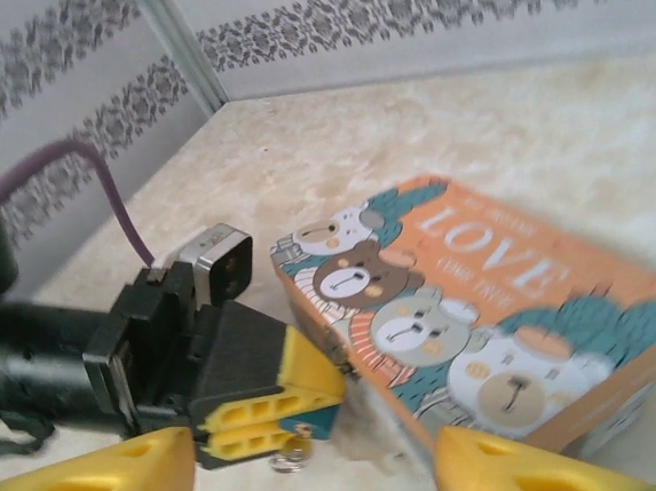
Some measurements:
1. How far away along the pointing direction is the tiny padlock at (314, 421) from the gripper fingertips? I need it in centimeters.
About 8.8 cm.
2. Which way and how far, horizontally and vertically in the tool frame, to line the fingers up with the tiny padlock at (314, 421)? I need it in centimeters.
0.1 cm to the right, then 7.5 cm down.
